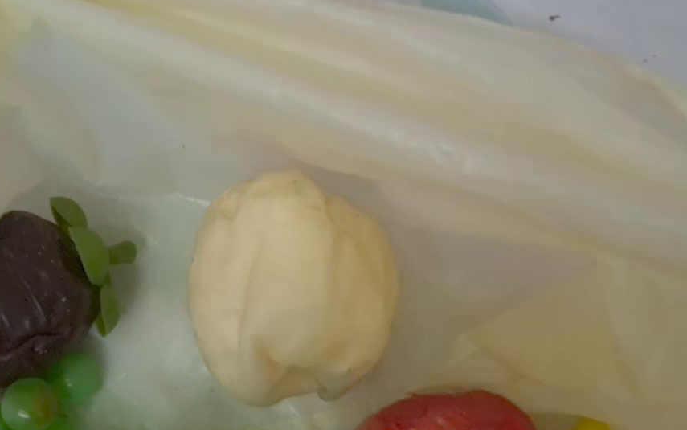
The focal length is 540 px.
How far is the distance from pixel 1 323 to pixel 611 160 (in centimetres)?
16.6

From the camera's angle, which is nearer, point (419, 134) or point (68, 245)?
point (419, 134)

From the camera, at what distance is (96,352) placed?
199 mm

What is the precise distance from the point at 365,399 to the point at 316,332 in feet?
0.20

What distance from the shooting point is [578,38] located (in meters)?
0.26

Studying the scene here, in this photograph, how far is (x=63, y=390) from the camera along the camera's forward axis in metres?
0.18

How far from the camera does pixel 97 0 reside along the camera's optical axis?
143 mm

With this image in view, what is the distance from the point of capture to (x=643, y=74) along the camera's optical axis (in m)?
0.23

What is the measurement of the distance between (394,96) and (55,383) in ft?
0.48

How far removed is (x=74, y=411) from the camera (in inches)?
7.49

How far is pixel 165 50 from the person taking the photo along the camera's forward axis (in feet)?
0.45

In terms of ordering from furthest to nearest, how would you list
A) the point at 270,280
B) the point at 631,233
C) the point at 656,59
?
the point at 656,59, the point at 270,280, the point at 631,233

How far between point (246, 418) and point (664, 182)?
14.8 centimetres

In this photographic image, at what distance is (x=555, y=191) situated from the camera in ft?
0.37

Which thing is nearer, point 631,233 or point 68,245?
point 631,233

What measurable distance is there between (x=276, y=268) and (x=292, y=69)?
0.161 ft

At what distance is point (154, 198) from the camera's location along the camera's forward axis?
8.79 inches

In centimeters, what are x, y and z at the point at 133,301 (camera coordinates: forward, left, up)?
(20.8, 8.5, -3.3)

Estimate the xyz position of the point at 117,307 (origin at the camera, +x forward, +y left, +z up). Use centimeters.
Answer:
(19.5, 8.7, -3.3)

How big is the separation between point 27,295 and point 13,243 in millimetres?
16

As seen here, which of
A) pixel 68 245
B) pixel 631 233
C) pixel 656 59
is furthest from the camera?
pixel 656 59

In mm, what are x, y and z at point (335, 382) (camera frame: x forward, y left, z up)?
(161, 3, -49)
